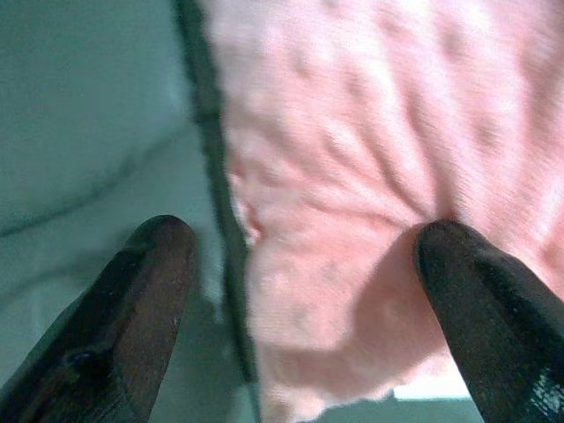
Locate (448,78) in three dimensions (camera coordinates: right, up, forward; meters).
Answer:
(0.039, 0.033, 0.086)

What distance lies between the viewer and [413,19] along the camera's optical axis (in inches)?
3.36

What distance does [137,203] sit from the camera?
0.233m

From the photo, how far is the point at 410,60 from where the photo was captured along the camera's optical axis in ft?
0.286

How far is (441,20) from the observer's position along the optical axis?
84 millimetres

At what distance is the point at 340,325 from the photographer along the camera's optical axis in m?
0.107

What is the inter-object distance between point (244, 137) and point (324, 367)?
0.253 ft

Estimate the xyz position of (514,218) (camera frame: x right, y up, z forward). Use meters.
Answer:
(0.057, -0.001, 0.090)

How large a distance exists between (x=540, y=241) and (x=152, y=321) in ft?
0.310

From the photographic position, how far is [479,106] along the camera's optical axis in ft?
0.279

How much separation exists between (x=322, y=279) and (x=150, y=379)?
5.4 centimetres

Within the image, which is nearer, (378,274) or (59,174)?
(378,274)

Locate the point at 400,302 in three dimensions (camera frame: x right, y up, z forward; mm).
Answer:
(34, -26, 105)

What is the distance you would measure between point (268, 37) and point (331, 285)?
7.3 cm

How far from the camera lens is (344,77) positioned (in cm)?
9.1

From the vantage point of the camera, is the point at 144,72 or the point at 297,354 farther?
the point at 144,72

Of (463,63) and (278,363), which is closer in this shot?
(463,63)

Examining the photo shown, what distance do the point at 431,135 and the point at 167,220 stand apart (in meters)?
0.072

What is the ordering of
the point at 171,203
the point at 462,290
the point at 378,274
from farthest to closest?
the point at 171,203 > the point at 378,274 > the point at 462,290

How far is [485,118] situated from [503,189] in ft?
0.061

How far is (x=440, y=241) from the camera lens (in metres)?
0.091

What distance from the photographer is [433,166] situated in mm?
93

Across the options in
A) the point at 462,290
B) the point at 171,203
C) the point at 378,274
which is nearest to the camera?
the point at 462,290
